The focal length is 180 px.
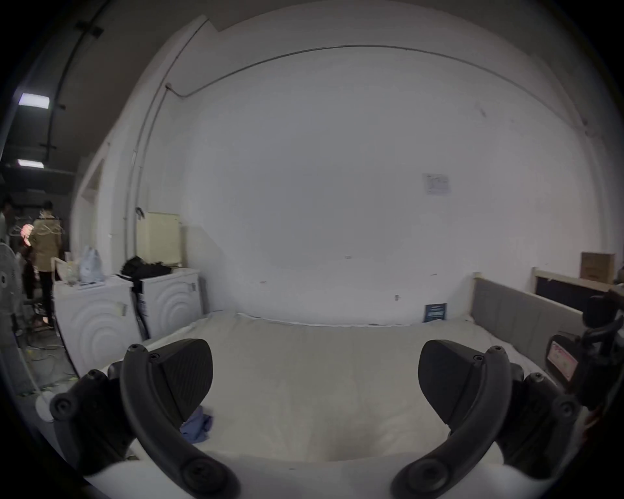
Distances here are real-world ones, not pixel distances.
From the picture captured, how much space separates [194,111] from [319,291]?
2452 mm

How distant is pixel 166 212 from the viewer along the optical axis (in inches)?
64.20

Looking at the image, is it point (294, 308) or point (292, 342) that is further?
point (294, 308)

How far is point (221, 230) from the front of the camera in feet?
4.802

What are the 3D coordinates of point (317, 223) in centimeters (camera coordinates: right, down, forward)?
(3.3, -19.0, 128.4)

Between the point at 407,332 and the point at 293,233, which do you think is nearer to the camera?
the point at 407,332

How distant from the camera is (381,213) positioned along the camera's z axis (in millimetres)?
1190

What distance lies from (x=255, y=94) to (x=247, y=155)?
719 millimetres

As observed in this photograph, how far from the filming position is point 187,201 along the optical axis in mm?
1547

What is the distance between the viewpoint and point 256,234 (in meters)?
1.389

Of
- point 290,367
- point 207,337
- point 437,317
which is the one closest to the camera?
point 290,367

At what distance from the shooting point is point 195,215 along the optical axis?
5.018ft

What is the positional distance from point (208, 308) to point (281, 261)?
0.928 metres

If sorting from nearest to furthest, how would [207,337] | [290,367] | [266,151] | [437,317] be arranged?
[290,367], [207,337], [437,317], [266,151]

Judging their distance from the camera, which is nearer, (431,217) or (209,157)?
(431,217)

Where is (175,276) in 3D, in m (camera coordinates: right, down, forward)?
(-1.031, 0.196, 1.137)

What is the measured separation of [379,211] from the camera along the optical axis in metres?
1.192

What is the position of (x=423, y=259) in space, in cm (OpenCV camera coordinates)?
(77.1, 6.1, 113.7)

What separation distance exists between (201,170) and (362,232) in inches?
62.92

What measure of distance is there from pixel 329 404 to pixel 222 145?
1997 mm

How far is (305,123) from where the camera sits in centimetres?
126.1

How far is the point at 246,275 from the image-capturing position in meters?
1.426

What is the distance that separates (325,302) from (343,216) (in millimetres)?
619
